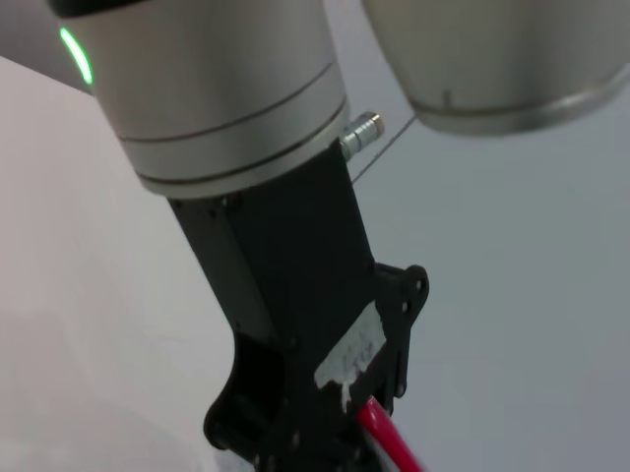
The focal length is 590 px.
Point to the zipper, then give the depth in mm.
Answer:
(384, 443), 127 mm

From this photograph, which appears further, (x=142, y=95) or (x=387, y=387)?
(x=387, y=387)

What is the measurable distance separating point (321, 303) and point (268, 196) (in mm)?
25

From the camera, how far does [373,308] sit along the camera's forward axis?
12.1cm

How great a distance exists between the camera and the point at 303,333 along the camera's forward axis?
4.22 inches

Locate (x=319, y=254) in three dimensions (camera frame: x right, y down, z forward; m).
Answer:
(0.000, 0.003, 0.106)

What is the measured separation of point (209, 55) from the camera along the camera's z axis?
0.08 meters

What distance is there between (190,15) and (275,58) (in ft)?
0.04

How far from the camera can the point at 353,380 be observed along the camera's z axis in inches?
4.76

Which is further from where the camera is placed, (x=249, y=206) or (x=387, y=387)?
(x=387, y=387)

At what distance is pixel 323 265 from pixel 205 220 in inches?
0.95

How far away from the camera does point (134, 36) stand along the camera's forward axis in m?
0.08

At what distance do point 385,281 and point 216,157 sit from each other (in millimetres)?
52

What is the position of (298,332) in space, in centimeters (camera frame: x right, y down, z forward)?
(-0.4, 1.7, 10.6)

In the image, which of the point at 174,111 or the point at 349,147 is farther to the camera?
the point at 349,147

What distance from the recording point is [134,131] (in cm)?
8.5

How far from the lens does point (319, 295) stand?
10.8 centimetres

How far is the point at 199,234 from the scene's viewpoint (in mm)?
97
